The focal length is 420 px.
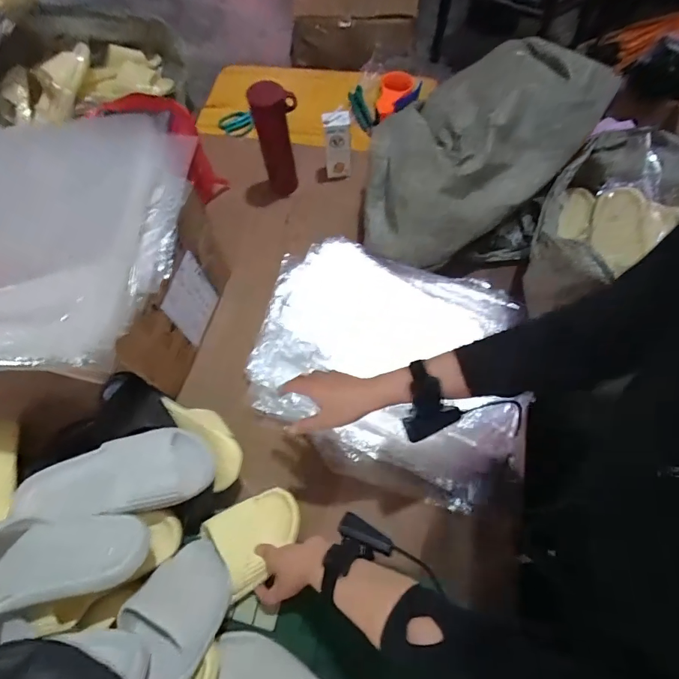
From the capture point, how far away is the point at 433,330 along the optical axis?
2.311 feet

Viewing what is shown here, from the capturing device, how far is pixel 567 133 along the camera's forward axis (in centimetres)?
69.7

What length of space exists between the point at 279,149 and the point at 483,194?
0.390 meters

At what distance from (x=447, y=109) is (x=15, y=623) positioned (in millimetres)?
982

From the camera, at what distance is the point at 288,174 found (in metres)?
0.850

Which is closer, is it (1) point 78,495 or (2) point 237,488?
(1) point 78,495

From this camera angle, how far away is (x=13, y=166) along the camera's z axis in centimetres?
50.6

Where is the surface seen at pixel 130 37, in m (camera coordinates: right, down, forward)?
(-0.499, -0.721, 0.991)

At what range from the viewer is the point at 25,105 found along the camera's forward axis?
36.64 inches

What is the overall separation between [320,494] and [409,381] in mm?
288

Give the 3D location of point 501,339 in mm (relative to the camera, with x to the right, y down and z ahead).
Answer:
(182, 0, 467)

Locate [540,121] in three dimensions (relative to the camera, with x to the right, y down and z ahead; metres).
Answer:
(0.330, -0.357, 0.681)

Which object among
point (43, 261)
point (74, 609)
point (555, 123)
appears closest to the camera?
point (74, 609)

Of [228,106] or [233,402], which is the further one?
[228,106]

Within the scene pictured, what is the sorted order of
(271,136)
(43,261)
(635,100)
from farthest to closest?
1. (635,100)
2. (271,136)
3. (43,261)

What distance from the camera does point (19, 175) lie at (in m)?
0.514

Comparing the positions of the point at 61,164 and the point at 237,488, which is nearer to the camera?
the point at 61,164

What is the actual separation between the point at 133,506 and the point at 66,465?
121 mm

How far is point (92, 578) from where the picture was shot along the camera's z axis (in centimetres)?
45.1

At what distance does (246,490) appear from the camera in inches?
25.16

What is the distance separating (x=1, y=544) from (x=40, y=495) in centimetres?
6.3

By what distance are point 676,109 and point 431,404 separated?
165.1 centimetres

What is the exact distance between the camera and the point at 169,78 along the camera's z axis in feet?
3.258
